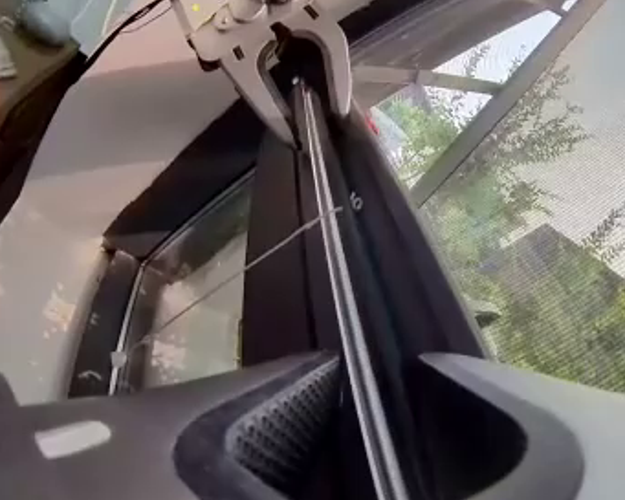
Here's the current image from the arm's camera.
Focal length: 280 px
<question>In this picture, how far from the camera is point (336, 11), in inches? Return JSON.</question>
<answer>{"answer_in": 13.8}</answer>
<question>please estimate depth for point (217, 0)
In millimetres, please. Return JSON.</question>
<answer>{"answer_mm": 142}</answer>
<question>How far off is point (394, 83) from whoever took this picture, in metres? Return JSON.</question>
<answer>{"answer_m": 0.429}</answer>
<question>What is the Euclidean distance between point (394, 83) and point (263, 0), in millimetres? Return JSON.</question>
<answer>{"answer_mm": 347}</answer>
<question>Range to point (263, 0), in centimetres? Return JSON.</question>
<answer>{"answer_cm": 16.1}</answer>
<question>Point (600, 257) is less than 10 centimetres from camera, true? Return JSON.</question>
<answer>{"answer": false}</answer>
